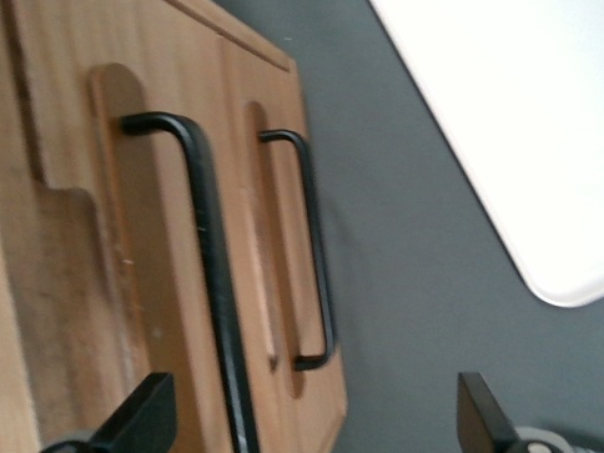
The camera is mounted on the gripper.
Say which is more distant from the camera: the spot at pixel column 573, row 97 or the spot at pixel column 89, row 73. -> the spot at pixel column 573, row 97
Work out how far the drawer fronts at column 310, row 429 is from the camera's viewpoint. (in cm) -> 37.0 cm
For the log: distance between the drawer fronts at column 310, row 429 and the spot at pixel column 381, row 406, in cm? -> 12.5 cm
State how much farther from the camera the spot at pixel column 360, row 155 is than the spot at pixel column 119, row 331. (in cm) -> 26.6 cm
